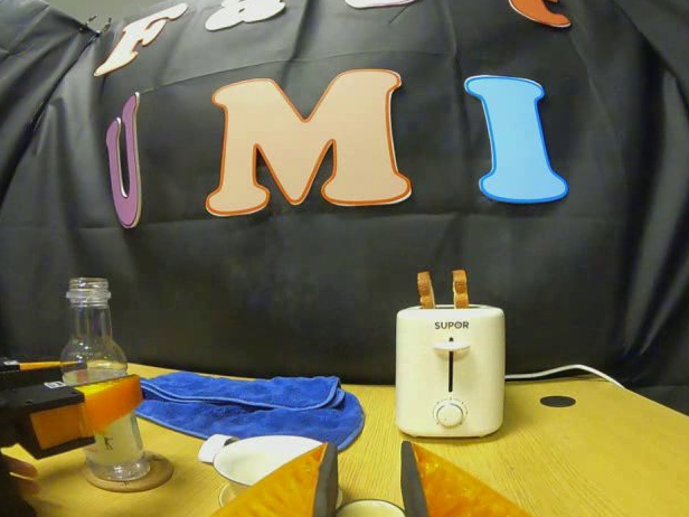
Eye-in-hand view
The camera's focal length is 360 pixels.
1. Which is horizontally closer to the right edge of the image, the bottle @ [116, 458] or the white toaster @ [449, 337]?
the white toaster
2. To give the bottle @ [116, 458] more sideways clearance from the white toaster @ [449, 337], which way should the bottle @ [116, 458] be slid in the image, right or left?
left
3. Under the rule 'ignore the white toaster @ [449, 337] unless it is the farther of it and the bottle @ [116, 458] from the lens', is the white toaster @ [449, 337] ignored?
no
4. Suppose the image is rotated 180 degrees. Which of the bottle @ [116, 458] or the white toaster @ [449, 337] would end up nearer the bottom edge?
the white toaster
5. A puck slides from the blue towel @ [196, 404] horizontally toward the left border of the image. Will it go over the image's central vertical line?
no
